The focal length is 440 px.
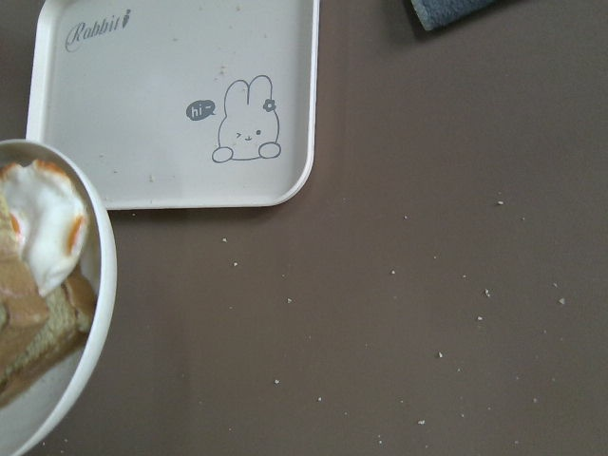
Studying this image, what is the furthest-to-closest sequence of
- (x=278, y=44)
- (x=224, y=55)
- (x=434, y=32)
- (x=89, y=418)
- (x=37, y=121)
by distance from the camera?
(x=37, y=121)
(x=89, y=418)
(x=224, y=55)
(x=278, y=44)
(x=434, y=32)

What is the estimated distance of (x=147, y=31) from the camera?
382 millimetres

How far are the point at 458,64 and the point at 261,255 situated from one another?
0.177 meters

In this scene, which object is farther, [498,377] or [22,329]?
[498,377]

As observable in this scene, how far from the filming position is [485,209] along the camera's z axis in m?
0.250

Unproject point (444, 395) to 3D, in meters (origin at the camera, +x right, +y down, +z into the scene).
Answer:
(0.079, 0.096, 0.250)

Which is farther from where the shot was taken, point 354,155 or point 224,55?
point 224,55

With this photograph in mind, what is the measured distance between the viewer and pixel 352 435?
27.1 centimetres

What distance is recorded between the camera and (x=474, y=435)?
0.791 ft

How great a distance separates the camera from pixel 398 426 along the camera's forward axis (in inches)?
10.21

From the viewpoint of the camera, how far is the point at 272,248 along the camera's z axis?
1.013ft

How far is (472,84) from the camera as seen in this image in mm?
259

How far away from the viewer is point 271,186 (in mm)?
312

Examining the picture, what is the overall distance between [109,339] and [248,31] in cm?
27.4

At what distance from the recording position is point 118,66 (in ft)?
1.293

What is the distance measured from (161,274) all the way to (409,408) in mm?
211

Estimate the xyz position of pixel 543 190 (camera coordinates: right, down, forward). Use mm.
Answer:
(129, -20, 238)

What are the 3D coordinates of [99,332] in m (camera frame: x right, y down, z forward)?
(-0.102, 0.053, 0.218)

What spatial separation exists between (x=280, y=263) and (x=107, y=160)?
19.6cm

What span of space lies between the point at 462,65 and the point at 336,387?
0.698 ft

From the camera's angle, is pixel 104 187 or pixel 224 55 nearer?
pixel 224 55

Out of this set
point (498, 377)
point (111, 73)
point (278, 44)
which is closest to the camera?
point (498, 377)

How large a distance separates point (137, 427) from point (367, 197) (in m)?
0.256
